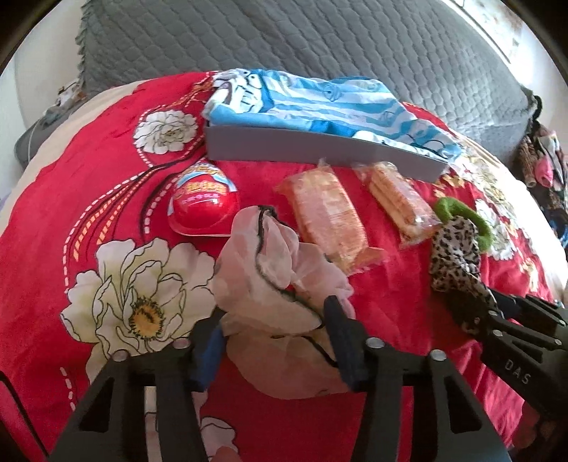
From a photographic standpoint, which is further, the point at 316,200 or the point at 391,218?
the point at 391,218

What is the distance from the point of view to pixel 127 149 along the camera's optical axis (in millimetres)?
187

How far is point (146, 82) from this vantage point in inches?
13.08

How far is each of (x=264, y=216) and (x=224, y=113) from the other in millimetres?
121

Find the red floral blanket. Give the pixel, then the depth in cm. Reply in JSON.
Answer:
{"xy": [107, 199], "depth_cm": 14.1}

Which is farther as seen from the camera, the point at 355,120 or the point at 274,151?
the point at 355,120

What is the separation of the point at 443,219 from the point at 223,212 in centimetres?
21.2

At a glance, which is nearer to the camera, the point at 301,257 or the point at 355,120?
the point at 301,257

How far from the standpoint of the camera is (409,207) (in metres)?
0.161

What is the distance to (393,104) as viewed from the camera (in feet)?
0.986

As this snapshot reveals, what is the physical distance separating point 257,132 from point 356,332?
0.179 metres

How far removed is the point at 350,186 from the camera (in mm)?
201

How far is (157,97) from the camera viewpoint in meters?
0.277

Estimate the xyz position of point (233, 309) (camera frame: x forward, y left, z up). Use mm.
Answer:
(96, 22, -30)

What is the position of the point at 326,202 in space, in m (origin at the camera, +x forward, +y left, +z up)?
(0.154, -0.032, 0.030)

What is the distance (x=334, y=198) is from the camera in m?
0.156

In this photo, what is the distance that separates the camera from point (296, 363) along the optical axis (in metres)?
0.093

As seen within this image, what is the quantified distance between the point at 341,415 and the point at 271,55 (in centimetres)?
68.4

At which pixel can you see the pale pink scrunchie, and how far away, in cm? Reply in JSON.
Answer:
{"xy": [273, 270], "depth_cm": 10.1}
